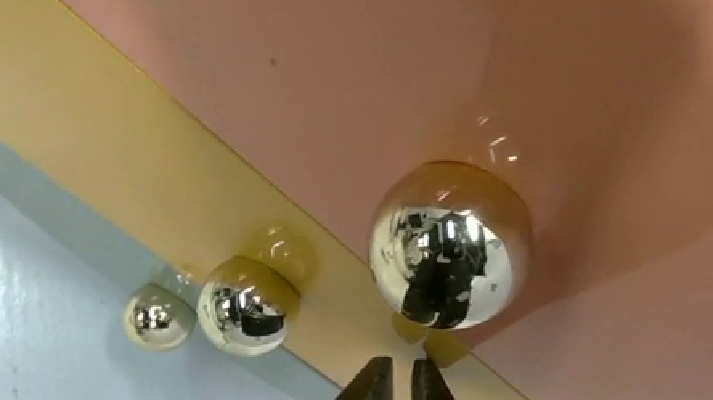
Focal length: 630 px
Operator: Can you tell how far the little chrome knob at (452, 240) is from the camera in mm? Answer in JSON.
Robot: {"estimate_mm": 108}
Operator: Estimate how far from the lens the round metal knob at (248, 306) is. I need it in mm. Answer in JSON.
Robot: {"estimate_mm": 145}
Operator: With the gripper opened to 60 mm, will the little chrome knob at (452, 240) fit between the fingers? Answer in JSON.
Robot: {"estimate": true}
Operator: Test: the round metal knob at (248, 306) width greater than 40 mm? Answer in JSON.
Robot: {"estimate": false}
